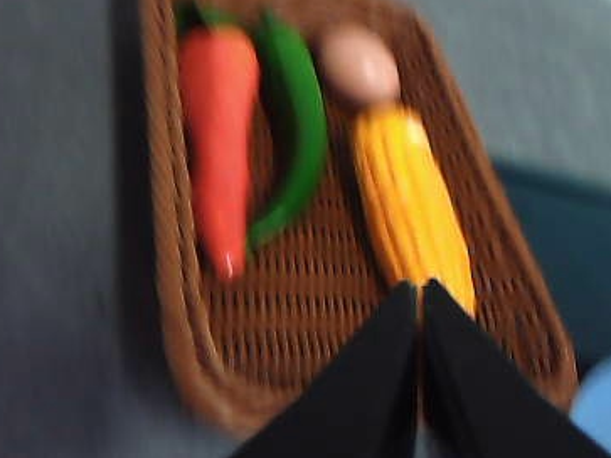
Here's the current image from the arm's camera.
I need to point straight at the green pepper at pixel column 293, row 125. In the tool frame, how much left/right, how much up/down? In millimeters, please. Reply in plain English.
To center the green pepper at pixel column 293, row 125 on the tool axis, the gripper moves 70 millimeters left and 79 millimeters down.
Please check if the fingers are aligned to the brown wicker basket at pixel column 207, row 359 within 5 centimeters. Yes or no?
No
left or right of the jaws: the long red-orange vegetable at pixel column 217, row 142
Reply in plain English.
Relative to the gripper, the long red-orange vegetable at pixel column 217, row 142 is on the left.
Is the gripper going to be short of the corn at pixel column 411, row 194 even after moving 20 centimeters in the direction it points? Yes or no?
Yes
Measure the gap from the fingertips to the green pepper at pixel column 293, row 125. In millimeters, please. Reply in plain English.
The separation between the fingertips and the green pepper at pixel column 293, row 125 measures 301 millimeters.
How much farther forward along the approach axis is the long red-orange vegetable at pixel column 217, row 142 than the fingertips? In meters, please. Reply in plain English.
Along the tool axis, the long red-orange vegetable at pixel column 217, row 142 sits beyond the tool tip by 0.233 meters.
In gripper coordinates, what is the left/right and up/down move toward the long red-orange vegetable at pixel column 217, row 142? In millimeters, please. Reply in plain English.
Aligning the claw with the long red-orange vegetable at pixel column 217, row 142 in gripper coordinates takes 98 millimeters left and 68 millimeters down.
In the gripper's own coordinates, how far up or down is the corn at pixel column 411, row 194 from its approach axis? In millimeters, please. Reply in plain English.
The gripper's vertical error to the corn at pixel column 411, row 194, expressed in its own frame, is 106 millimeters down.
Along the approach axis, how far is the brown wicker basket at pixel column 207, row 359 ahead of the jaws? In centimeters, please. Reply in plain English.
The forward offset of the brown wicker basket at pixel column 207, row 359 from the gripper's fingertips along the gripper's pointing direction is 11.1 centimeters.
